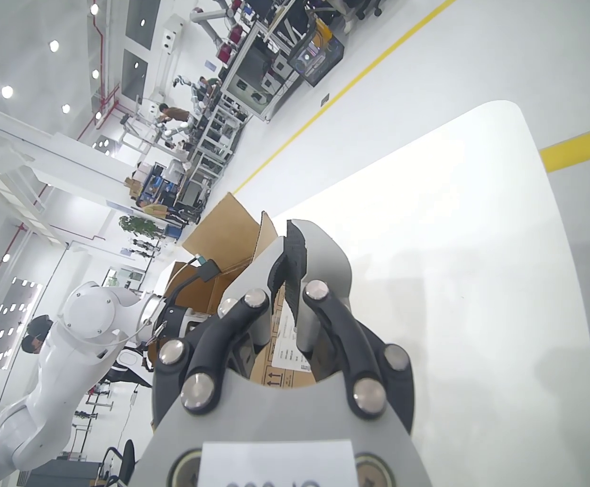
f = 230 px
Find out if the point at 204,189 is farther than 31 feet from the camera no
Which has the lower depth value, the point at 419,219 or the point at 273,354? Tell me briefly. Going with the point at 273,354.
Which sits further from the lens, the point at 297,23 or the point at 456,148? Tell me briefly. The point at 297,23 sits farther back.
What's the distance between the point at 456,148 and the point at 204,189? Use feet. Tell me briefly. 18.2 feet or so.
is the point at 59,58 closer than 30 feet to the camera yes
